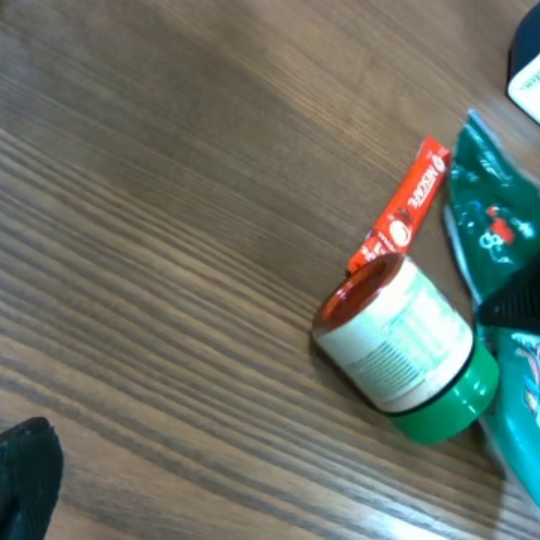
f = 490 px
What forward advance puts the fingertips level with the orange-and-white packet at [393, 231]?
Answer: Approx. 231 mm.
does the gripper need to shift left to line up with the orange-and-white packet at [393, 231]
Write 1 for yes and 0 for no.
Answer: 0
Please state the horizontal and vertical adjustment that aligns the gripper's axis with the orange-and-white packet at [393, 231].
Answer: Right: 53 mm; down: 47 mm.
